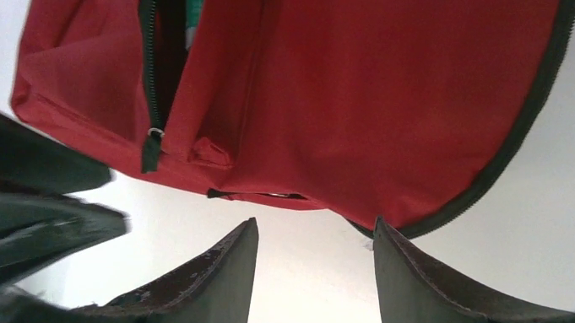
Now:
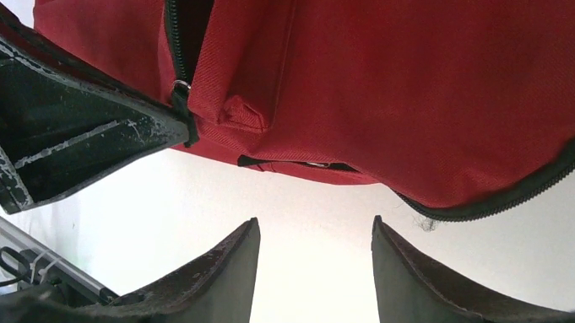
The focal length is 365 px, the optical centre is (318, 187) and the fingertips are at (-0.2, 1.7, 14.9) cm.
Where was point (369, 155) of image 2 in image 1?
[320, 187]
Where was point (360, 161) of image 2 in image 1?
[313, 192]
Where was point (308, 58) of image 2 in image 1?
[268, 103]
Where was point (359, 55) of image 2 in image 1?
[310, 101]
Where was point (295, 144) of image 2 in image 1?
[256, 178]
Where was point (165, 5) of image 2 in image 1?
[144, 64]
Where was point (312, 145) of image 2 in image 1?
[272, 179]
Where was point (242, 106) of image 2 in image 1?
[210, 146]
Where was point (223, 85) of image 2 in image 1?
[193, 129]
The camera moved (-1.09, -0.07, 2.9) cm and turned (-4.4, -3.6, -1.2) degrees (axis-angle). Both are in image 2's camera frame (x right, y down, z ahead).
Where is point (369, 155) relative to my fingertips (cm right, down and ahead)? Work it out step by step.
Match in image 1: (320, 187)
Lens distortion: small
With the camera's turn undone = (320, 187) rotated by (4.4, 3.6, 1.2) degrees = (343, 159)
Shift in x = 343 - 369 = -26 px
Pixels from centre = 343 - 318 = 25 px
Depth = (focal length * move right - pixels from centre * move ahead) / shift = (365 * (-1.09) - 25 * 2.9) / (-26) = (-397.85 - 72.5) / (-26) = -470.35 / (-26) = 18.1 cm
Right of the camera = (x - centre x) * depth / focal length = (369 - 318) * 18.1 / 365 = 2.5 cm
Down from the camera = (y - centre y) * depth / focal length = (155 - 187) * 18.1 / 365 = -1.6 cm
Offset = (right, down, depth) - fingertips = (2.5, -1.6, 18.1) - (-0.2, 1.7, 14.9) = (2.7, -3.3, 3.2) cm
If I closed now, would that point be between the fingertips? no
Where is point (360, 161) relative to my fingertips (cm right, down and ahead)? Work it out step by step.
Match in image 1: (313, 192)
Lens distortion: small
With the camera's turn undone = (313, 192) rotated by (4.4, 3.6, 1.2) degrees = (336, 164)
Shift in x = 336 - 360 = -24 px
Pixels from centre = 336 - 318 = 18 px
Depth = (focal length * move right - pixels from centre * move ahead) / shift = (365 * (-1.09) - 18 * 2.9) / (-24) = (-397.85 - 52.2) / (-24) = -450.05 / (-24) = 18.8 cm
Right of the camera = (x - centre x) * depth / focal length = (360 - 318) * 18.8 / 365 = 2.2 cm
Down from the camera = (y - centre y) * depth / focal length = (161 - 187) * 18.8 / 365 = -1.3 cm
Offset = (right, down, depth) - fingertips = (2.2, -1.3, 18.8) - (-0.2, 1.7, 14.9) = (2.4, -3.0, 3.9) cm
If I closed now, would that point be between the fingertips? no
